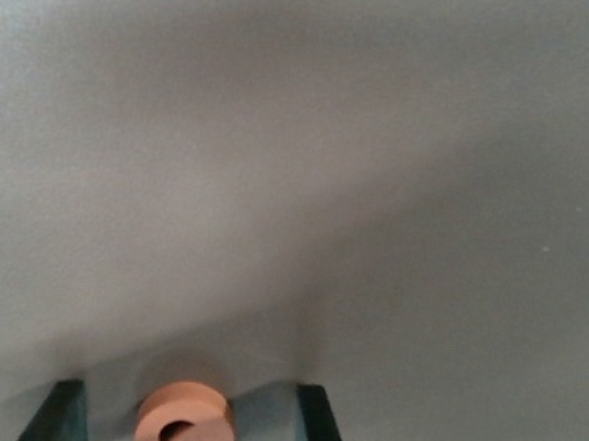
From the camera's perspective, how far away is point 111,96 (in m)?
0.129

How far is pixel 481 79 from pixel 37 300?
11.6 centimetres

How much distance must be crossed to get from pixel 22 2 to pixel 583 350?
0.164 metres

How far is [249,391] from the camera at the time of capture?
16.1 cm

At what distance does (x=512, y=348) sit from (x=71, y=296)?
0.377ft

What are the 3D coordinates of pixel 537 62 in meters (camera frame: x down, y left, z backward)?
(-0.036, -0.055, -0.142)

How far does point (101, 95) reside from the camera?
12.9 cm

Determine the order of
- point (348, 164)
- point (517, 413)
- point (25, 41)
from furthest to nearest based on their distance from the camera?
1. point (517, 413)
2. point (348, 164)
3. point (25, 41)

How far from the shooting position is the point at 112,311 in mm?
147

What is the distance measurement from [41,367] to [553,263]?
0.132 meters

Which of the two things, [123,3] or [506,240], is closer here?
[123,3]

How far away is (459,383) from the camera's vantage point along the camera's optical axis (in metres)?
0.170

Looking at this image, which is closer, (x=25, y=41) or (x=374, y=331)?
(x=25, y=41)

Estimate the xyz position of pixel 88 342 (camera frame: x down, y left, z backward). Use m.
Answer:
(0.030, 0.051, -0.149)

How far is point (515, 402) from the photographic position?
0.574 feet

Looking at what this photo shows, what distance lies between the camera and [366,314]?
0.158m

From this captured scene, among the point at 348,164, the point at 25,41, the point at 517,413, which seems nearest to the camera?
the point at 25,41

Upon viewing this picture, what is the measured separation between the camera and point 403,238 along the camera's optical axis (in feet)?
0.499

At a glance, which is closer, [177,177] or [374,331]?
[177,177]

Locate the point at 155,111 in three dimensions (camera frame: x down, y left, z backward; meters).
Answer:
(-0.024, 0.031, -0.132)

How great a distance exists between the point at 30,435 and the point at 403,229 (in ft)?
0.317

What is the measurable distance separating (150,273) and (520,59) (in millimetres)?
99

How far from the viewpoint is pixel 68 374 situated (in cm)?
15.1
